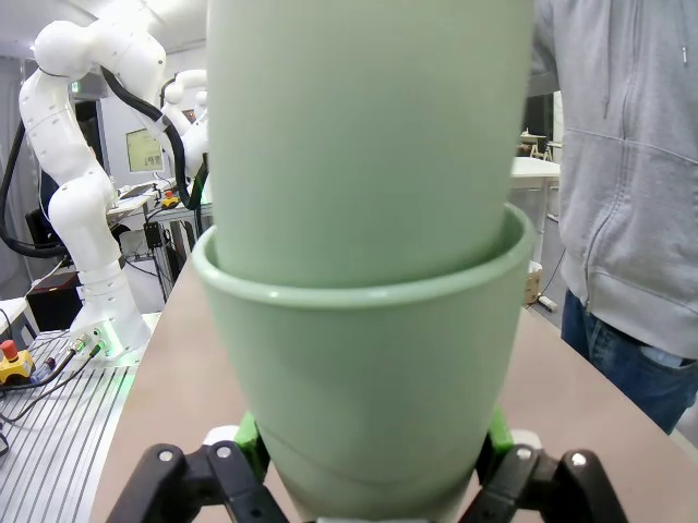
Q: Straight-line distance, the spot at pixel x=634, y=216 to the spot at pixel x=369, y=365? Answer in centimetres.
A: About 51.3 centimeters apart.
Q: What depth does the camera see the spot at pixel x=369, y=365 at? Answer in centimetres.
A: That's 6.7 centimeters.
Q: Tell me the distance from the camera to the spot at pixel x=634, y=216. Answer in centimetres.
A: The depth is 41.2 centimeters.
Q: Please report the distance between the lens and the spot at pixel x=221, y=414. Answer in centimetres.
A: Estimated at 41.8 centimeters.
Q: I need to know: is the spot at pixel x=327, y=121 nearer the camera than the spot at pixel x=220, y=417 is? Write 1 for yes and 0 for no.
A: 1
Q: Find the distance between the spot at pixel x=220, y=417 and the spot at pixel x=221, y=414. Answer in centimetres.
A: Close to 0.7 centimeters.
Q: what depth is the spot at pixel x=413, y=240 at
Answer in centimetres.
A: That's 6.1 centimeters.
